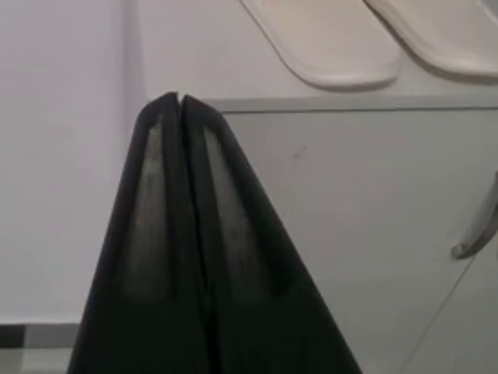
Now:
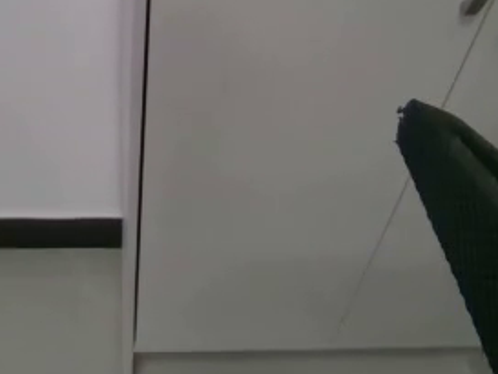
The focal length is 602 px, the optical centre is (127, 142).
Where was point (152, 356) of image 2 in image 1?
out of view
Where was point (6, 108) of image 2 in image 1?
[12, 236]
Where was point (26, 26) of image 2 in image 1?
[32, 171]
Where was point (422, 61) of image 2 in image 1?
[413, 289]
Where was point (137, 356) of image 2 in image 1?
out of view
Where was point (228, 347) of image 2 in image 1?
out of view
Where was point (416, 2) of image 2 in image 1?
[408, 251]
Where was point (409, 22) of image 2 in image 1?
[401, 264]
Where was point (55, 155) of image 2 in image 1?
[60, 273]
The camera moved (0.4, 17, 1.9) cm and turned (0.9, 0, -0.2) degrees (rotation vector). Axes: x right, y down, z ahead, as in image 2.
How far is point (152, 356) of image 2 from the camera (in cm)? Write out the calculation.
In image 1: out of view, so can't triangulate
Estimated depth ≈ 77.0 cm
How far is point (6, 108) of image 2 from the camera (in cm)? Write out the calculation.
In image 1: (12, 236)
Lens distortion: small
Corrected for the turn = (12, 236) rotated by (-0.9, 0, 0.2) degrees = (11, 245)
Disparity in y = 245 − 108 = 137 px
Pixels from centre = 245 − 142 = 103 px
Depth = (focal length × move down − pixels from centre × move ahead) ÷ disparity = (602 × 17 − 103 × 1.9) ÷ 137 = (10234 − 195.7) ÷ 137 = 10038.3 ÷ 137 = 73.3 cm
